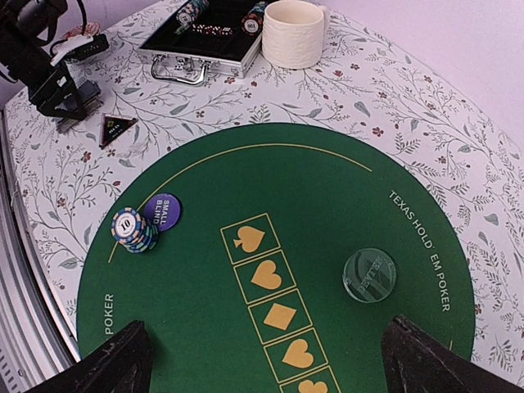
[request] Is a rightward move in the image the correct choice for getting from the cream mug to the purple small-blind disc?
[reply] no
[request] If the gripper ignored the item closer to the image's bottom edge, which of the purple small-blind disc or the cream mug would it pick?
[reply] the cream mug
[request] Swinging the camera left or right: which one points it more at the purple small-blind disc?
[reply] left
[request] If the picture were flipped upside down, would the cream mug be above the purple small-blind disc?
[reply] no
